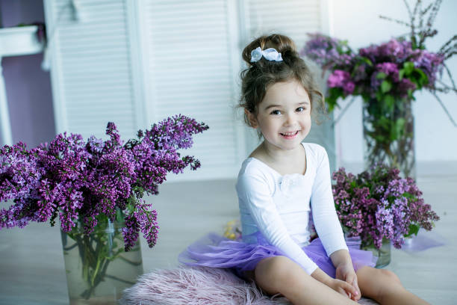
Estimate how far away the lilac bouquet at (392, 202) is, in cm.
141.2
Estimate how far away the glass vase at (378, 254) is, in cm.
151.1
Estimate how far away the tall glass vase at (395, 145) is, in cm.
215.4
